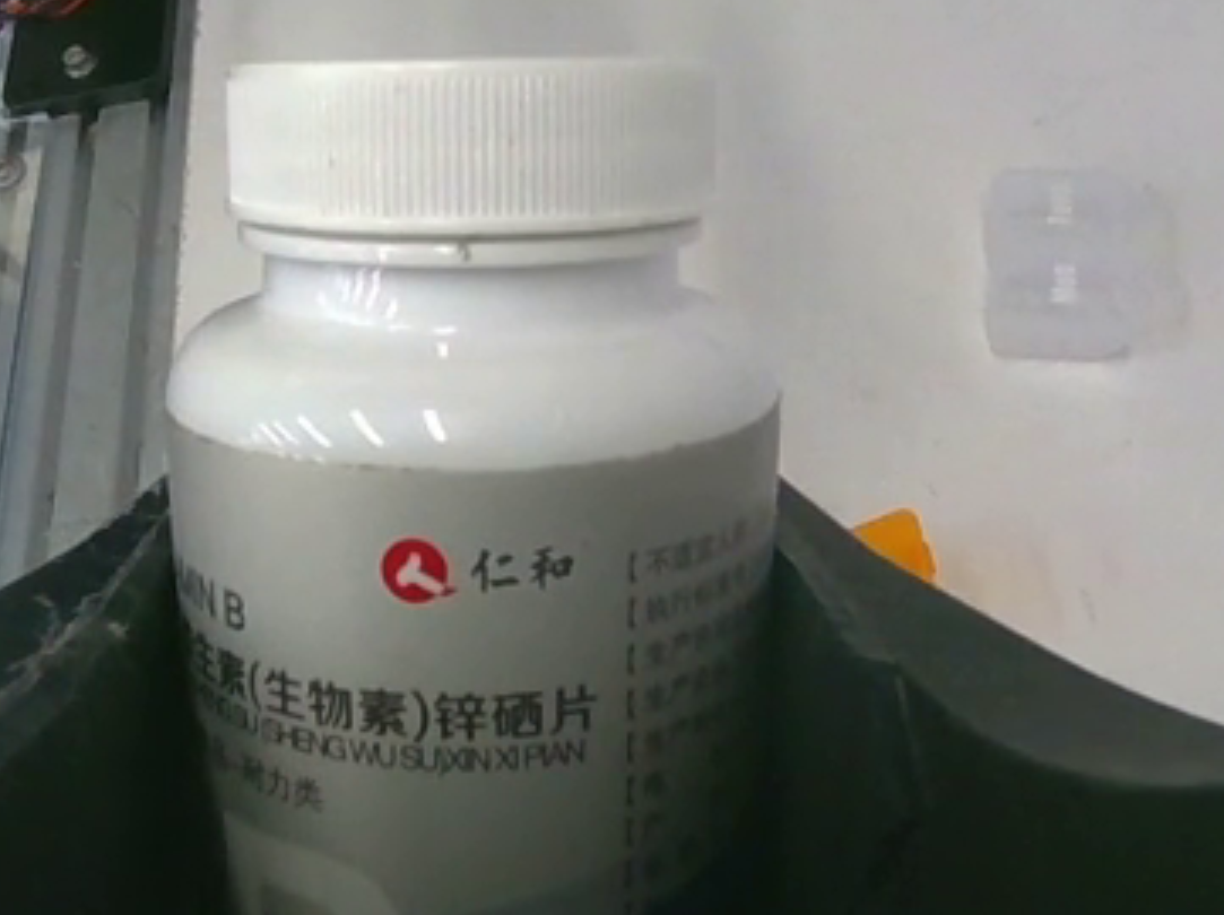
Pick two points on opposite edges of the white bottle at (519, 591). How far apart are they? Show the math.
Actual size ≈ 4.7 cm
Edges: (178, 591), (767, 591)
Apparent size = 767 − 178 = 589 px
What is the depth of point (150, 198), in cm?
50.5
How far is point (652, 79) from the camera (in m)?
0.10
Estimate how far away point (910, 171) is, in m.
0.44
